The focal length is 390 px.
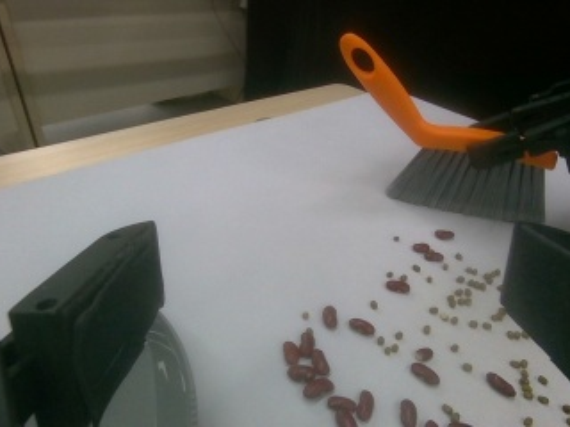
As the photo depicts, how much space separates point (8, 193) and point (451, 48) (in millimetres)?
931

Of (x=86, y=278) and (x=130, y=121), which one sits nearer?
(x=86, y=278)

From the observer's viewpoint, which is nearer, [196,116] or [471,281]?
[471,281]

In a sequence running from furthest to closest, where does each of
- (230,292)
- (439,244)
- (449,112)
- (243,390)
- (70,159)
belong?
(449,112), (70,159), (439,244), (230,292), (243,390)

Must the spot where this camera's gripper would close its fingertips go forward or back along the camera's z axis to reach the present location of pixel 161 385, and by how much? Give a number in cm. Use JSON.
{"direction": "forward", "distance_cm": 8.4}

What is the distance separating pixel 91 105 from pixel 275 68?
70.3cm

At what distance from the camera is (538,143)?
11.29 inches

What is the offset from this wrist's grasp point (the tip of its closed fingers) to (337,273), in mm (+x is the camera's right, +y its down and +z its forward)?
(26, 36, 166)

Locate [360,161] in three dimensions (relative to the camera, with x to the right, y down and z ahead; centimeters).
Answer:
(8.3, -5.8, 42.2)

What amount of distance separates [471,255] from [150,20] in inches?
56.84

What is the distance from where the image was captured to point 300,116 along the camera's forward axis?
0.506 meters

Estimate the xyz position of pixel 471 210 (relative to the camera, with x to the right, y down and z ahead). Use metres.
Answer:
(0.176, -0.003, 0.361)

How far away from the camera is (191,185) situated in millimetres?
350

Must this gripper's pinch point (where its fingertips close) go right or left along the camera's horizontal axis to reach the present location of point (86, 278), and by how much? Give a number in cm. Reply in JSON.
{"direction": "left", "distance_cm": 4.6}

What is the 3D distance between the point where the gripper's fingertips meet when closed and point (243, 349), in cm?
13.3

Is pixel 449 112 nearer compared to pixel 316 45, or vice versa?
pixel 449 112

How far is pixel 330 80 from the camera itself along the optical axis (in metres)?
1.405

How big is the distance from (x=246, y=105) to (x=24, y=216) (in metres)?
0.353

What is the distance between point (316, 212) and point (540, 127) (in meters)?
0.186

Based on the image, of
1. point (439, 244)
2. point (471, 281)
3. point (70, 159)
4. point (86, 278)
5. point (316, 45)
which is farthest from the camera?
point (316, 45)

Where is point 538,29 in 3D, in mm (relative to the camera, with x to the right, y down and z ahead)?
(484, -352, 721)

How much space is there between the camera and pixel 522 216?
0.361 metres

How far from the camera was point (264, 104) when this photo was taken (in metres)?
0.589

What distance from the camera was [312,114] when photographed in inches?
20.38

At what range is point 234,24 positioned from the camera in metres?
1.588

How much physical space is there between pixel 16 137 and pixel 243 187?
49.45 inches

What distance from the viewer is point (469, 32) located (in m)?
0.851
